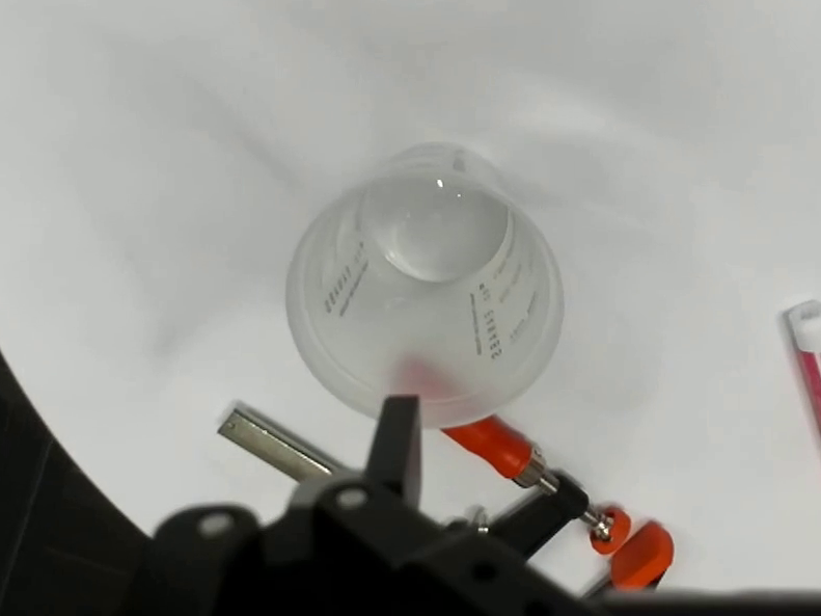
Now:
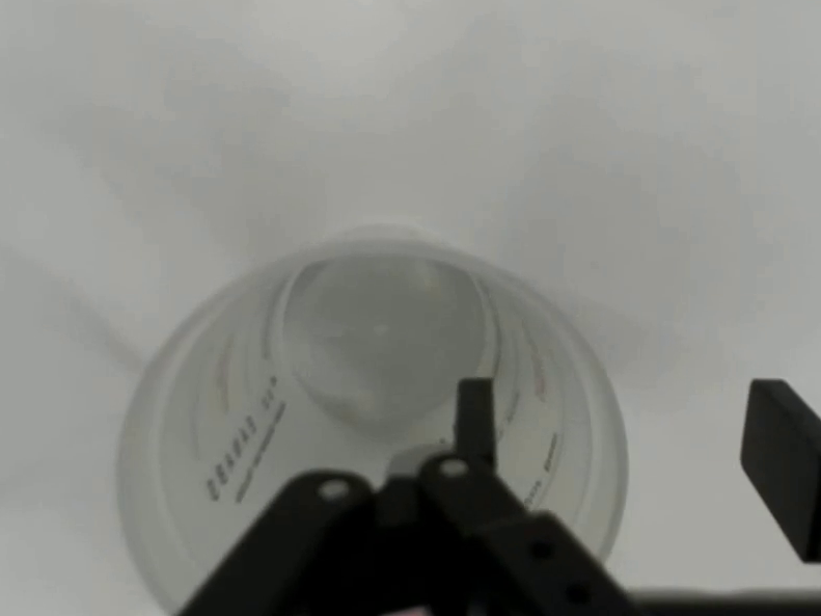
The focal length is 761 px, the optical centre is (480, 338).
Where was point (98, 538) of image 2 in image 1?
[240, 342]
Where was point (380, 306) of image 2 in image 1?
[432, 200]
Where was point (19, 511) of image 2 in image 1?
[192, 320]
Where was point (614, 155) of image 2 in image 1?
[602, 103]
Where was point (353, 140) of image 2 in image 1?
[419, 85]
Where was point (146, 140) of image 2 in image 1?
[283, 79]
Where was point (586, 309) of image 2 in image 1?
[576, 211]
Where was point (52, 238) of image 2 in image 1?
[221, 142]
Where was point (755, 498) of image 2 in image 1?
[691, 355]
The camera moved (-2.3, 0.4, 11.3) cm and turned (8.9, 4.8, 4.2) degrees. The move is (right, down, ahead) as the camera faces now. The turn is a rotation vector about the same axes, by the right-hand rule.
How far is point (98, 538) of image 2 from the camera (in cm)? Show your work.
In image 1: (240, 342)
Lens distortion: small
Corrected for the turn = (240, 342) rotated by (-8.9, -4.8, -4.2) degrees = (169, 484)
Shift in x = 169 - 98 = 71 px
Pixels from centre = 169 - 480 = -311 px
Depth = (focal length × move right - pixels from centre × move ahead) / shift = (761 × (-2.3) - (-311) × 11.3) / 71 = (-1750.3 - (-3514.3)) / 71 = 1764 / 71 = 24.8 cm
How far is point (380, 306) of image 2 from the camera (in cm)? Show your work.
In image 1: (432, 200)
Lens distortion: small
Corrected for the turn = (432, 200) rotated by (-8.9, -4.8, -4.2) degrees = (363, 325)
Shift in y = 325 - 306 = 19 px
Pixels from centre = 325 - 338 = -13 px
Depth = (focal length × move down - pixels from centre × move ahead) / shift = (761 × 0.4 - (-13) × 11.3) / 19 = (304.4 - (-146.9)) / 19 = 451.3 / 19 = 23.8 cm
